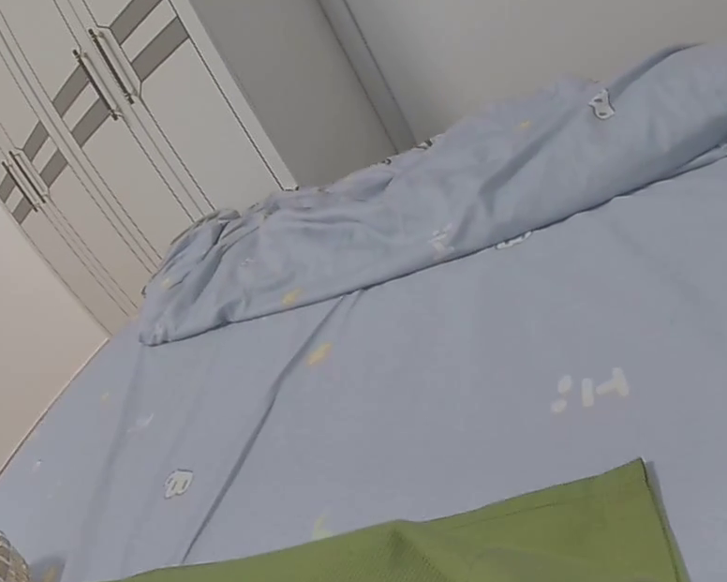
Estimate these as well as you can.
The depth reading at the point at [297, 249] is 730 millimeters.
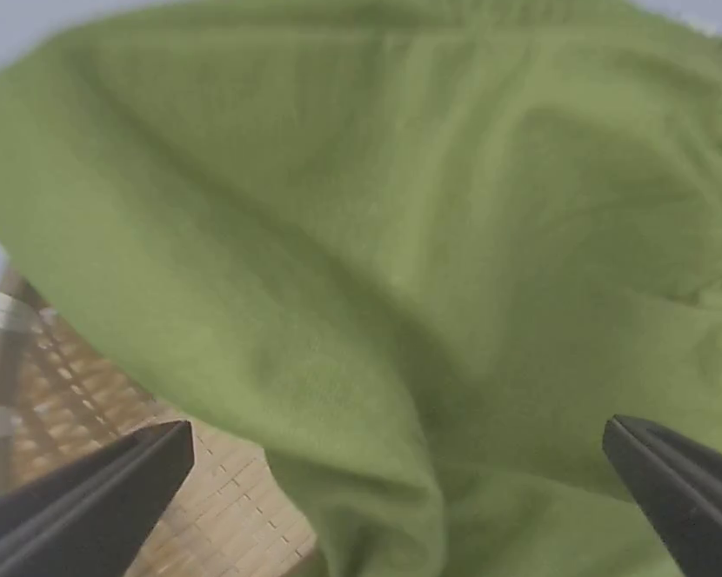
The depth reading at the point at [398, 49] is 120 millimeters.
